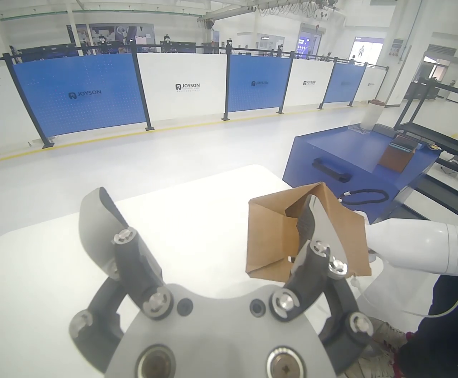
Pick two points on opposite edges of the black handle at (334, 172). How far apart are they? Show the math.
Actual span ≈ 14.0 cm
Opposite edges: (313, 161), (349, 180)
Apparent span = √((349 − 313)² + (180 − 161)²) = 41 px
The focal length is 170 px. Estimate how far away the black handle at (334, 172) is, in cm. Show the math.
Depth = focal length × actual span ÷ apparent span = 170 × 14.0 ÷ 41 = 58.0 cm
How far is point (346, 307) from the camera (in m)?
0.07
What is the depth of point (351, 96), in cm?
441.3
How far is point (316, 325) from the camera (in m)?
0.33
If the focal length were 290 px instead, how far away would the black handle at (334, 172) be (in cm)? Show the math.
Depth = focal length × actual span ÷ apparent span = 290 × 14.0 ÷ 41 = 99.0 cm
